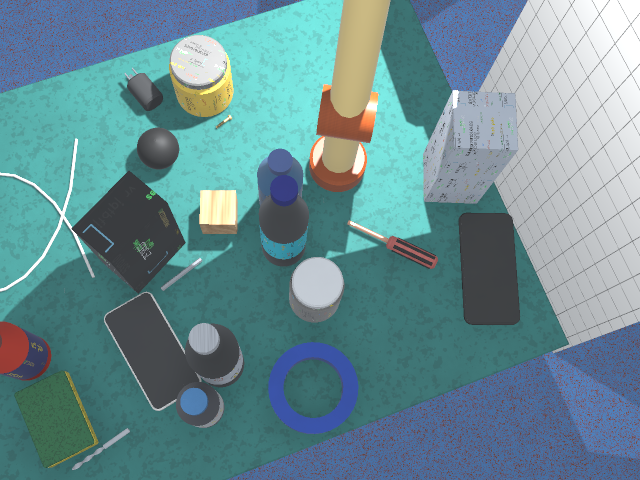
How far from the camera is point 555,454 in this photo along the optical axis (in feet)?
6.068

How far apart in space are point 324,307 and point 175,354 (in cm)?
21.2

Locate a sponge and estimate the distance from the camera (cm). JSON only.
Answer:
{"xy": [56, 419], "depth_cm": 93.1}

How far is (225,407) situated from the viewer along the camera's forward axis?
97.1cm

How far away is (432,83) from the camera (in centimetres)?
111.1

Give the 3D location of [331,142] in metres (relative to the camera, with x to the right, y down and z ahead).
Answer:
(0.014, -0.122, 0.943)

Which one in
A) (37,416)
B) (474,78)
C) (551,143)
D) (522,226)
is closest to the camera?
(37,416)

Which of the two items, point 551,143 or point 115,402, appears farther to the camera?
point 551,143

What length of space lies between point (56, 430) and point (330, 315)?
1.207ft

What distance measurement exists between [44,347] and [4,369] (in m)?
0.090

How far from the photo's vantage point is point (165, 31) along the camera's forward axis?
211.2 cm

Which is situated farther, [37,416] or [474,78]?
[474,78]

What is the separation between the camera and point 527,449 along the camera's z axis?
1.849 meters

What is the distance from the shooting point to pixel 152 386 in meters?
0.965

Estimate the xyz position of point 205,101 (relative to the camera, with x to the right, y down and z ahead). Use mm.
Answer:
(-155, -188, 1027)

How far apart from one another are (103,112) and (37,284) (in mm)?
259

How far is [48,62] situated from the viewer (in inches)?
81.45

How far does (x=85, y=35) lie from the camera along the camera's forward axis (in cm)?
209.6
